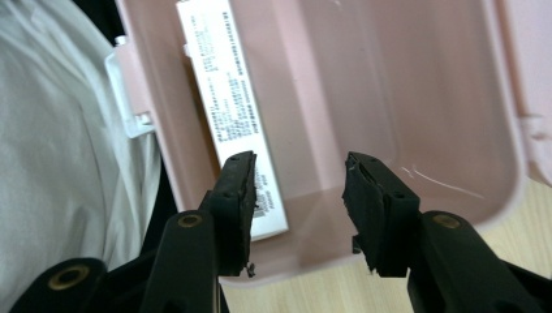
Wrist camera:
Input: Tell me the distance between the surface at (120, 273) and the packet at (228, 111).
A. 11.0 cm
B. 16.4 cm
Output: A.
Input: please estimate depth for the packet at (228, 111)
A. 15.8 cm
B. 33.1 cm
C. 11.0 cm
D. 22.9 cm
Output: A.
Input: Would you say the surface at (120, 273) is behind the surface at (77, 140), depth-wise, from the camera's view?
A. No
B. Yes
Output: A.
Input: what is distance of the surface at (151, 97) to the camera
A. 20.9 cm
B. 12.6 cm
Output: B.
